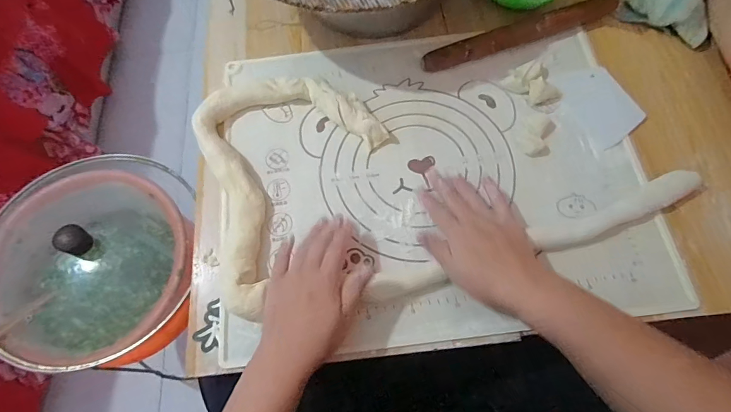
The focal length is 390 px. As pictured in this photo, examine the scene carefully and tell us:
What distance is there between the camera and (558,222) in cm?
44.1

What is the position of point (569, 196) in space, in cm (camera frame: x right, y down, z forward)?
(23.9, -1.1, 45.7)

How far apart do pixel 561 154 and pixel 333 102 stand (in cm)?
28.7

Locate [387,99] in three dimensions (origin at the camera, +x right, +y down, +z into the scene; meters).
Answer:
(0.030, -0.142, 0.520)

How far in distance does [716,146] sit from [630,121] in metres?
0.100

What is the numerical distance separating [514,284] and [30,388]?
0.975m

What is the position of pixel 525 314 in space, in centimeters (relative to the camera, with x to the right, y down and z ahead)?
(14.5, 9.8, 35.4)

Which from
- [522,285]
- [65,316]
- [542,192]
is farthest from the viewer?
[65,316]

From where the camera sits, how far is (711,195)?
1.487 ft

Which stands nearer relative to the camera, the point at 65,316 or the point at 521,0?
the point at 521,0

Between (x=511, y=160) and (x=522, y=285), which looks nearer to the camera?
(x=522, y=285)

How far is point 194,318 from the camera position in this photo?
42.5 centimetres

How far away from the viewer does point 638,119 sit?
1.616 feet

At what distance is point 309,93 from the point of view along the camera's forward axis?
1.650 feet

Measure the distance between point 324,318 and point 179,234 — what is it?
0.360 metres

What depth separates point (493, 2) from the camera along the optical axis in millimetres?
552

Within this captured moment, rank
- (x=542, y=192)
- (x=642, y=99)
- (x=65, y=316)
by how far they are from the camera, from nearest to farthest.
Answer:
1. (x=542, y=192)
2. (x=642, y=99)
3. (x=65, y=316)

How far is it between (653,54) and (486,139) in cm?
27.3

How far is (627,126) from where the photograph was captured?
0.490 metres

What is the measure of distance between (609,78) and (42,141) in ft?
3.687

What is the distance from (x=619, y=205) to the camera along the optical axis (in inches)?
17.34

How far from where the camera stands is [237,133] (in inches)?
19.94

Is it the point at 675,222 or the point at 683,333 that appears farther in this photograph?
the point at 683,333
